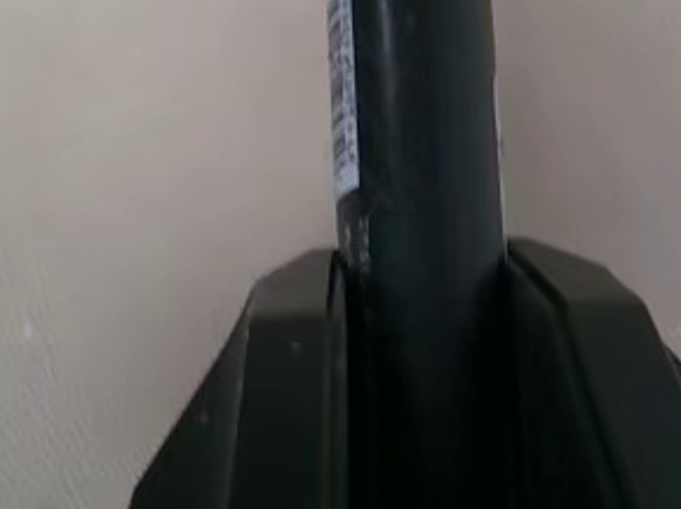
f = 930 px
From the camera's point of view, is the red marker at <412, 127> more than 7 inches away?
No
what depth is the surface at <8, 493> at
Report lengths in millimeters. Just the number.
100
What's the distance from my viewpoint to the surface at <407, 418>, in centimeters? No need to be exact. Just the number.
8
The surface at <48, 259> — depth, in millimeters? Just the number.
108
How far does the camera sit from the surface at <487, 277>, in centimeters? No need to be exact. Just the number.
9
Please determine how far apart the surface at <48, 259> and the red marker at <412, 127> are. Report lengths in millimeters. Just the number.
47
